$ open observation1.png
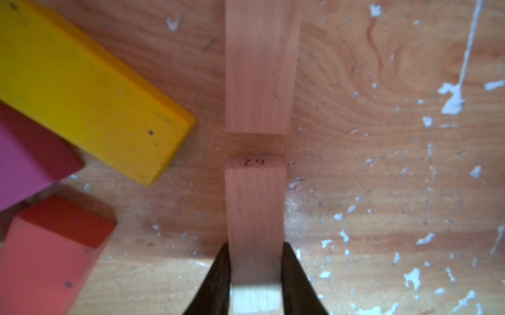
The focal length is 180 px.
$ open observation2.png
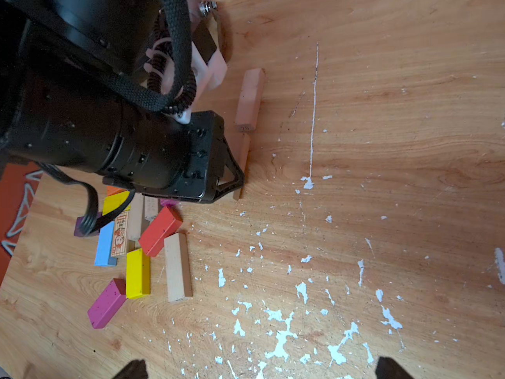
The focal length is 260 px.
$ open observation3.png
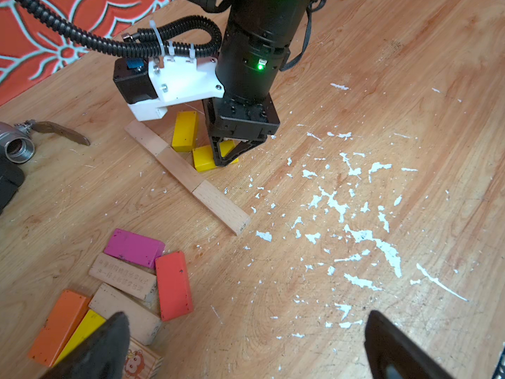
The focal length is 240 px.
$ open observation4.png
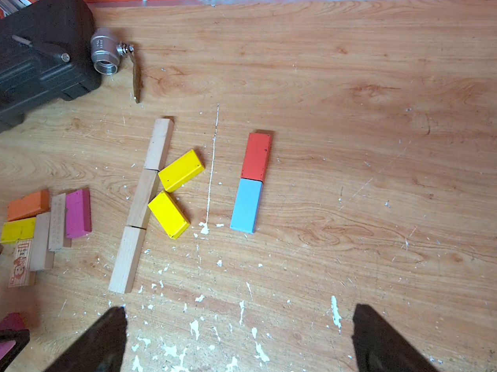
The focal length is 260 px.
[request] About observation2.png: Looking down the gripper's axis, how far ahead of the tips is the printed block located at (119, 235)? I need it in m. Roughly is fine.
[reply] Something like 0.27 m.
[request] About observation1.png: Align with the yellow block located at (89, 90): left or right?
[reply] Left, I think.
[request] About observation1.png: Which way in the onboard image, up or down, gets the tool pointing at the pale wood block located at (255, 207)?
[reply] Direction: up.
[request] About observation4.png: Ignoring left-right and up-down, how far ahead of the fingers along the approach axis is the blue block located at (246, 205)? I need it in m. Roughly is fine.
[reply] Close to 0.22 m.
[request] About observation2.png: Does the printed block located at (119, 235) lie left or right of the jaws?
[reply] From what I can see, left.
